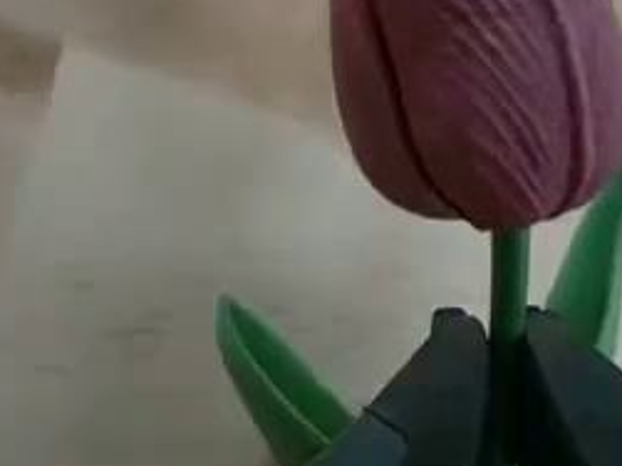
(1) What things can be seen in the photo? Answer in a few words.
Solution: A pinkish-purple tulip with green leaves, dark gripper fingers, and a pale surface.
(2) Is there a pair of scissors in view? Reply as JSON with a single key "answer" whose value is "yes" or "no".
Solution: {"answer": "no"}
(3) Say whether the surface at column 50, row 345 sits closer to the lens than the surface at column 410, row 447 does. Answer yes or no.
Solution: No.
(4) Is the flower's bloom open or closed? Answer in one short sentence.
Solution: The bloom is closed.
